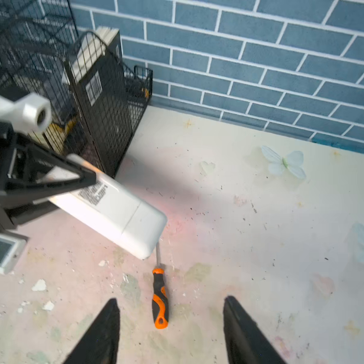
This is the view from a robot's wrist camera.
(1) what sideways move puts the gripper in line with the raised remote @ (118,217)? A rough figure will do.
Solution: Close to 2 in left.
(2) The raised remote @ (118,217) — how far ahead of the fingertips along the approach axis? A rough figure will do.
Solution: 4 in or so.
